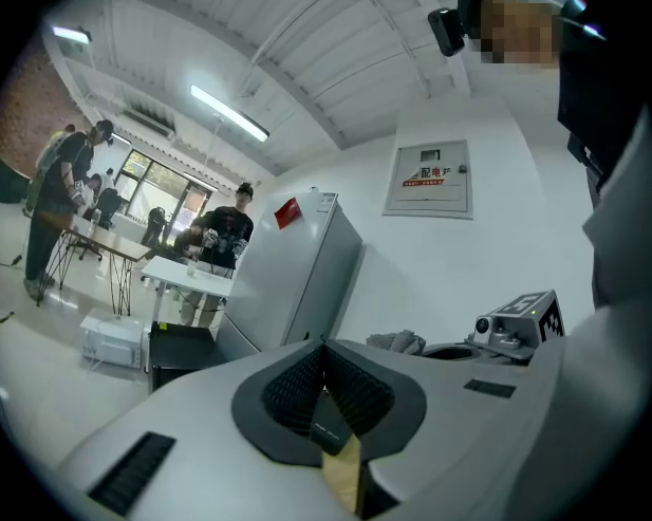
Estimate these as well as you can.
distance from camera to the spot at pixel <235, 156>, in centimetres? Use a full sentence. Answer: The spot at pixel <235, 156> sits 285.8 cm from the camera.
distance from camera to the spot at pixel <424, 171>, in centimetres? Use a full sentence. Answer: The spot at pixel <424, 171> sits 79.9 cm from the camera.
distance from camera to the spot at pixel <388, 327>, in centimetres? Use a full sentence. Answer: The spot at pixel <388, 327> sits 70.0 cm from the camera.
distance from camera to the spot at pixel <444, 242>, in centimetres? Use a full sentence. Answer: The spot at pixel <444, 242> sits 64.8 cm from the camera.
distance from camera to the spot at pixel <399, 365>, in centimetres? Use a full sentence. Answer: The spot at pixel <399, 365> sits 6.6 cm from the camera.
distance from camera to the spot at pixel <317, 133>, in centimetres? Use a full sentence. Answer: The spot at pixel <317, 133> sits 189.1 cm from the camera.
